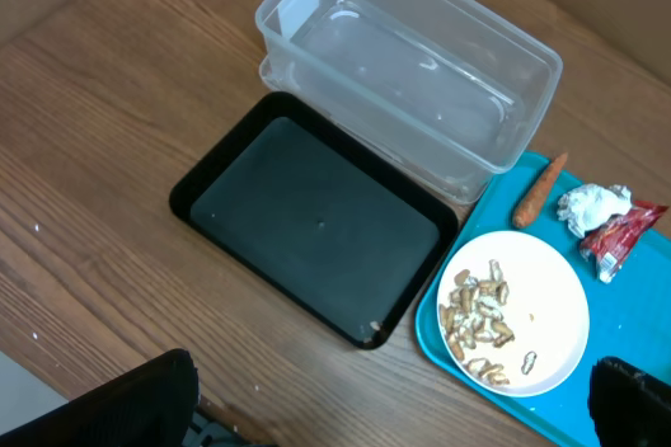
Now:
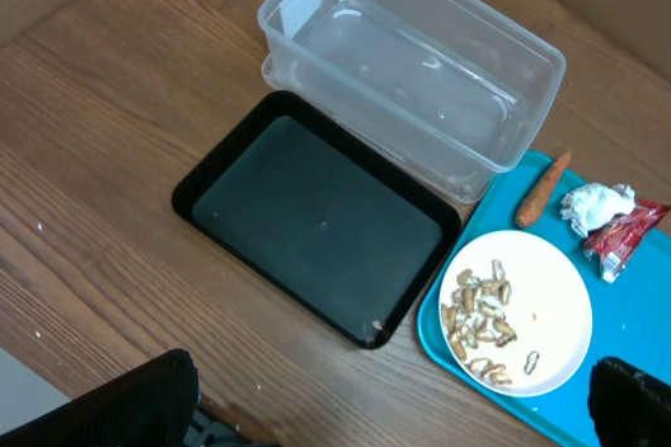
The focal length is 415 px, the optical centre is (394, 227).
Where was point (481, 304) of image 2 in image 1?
[478, 304]
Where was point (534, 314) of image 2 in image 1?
[531, 314]
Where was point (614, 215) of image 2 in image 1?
[610, 215]
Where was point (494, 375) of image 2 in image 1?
[492, 375]
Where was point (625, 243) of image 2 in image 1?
[622, 243]
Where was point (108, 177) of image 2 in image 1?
[106, 178]
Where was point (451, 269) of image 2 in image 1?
[449, 270]
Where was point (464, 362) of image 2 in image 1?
[462, 362]
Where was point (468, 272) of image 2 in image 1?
[465, 272]
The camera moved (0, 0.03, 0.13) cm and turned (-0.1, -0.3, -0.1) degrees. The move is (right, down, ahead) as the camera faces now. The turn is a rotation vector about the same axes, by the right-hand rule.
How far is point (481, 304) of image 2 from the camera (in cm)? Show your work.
Match in image 1: (478, 304)
Lens distortion: small
Without the rotation = (478, 304) rotated by (0.1, 0.3, 0.1) degrees = (480, 303)
Shift in x = 480 - 481 = -1 px, too small to triangulate
Depth by eye: about 47.0 cm
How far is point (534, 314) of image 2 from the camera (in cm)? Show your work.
Match in image 1: (531, 314)
Lens distortion: small
Without the rotation = (531, 314) rotated by (0.1, 0.3, 0.1) degrees = (533, 314)
Shift in x = 533 - 534 = -1 px, too small to triangulate
Depth by eye: about 48.5 cm
